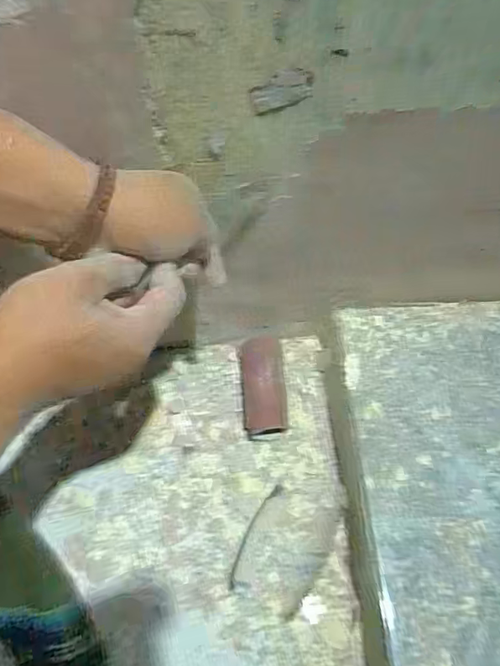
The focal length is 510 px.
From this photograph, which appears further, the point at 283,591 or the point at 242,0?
the point at 283,591

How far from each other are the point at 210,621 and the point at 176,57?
1.446ft

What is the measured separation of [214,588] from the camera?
46.6 centimetres

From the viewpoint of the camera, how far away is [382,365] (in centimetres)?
51.2

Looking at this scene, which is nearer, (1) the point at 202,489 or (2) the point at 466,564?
(2) the point at 466,564

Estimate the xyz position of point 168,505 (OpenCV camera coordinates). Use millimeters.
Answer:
(-79, 166, 500)

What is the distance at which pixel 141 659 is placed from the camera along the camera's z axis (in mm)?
446

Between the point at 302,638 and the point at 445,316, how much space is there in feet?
1.089

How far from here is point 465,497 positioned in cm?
45.5

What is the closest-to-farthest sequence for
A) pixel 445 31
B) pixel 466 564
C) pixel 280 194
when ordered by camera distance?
pixel 445 31
pixel 280 194
pixel 466 564

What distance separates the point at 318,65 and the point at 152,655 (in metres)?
0.473

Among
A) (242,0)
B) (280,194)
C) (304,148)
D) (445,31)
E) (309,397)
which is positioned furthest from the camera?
(309,397)

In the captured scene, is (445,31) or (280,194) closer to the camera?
(445,31)

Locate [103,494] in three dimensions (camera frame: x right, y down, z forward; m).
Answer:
(-0.142, 0.156, 0.502)

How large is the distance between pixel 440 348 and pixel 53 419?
40.4cm

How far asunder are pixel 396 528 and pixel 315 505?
0.269 feet

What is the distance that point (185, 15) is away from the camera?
0.863 feet

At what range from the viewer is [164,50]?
279 millimetres

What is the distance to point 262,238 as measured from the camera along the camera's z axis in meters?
0.427

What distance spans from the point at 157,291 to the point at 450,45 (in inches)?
8.74

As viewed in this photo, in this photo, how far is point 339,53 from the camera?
0.949 ft

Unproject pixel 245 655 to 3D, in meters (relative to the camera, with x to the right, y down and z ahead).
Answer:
(-0.004, 0.275, 0.447)

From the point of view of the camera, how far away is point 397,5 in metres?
0.268
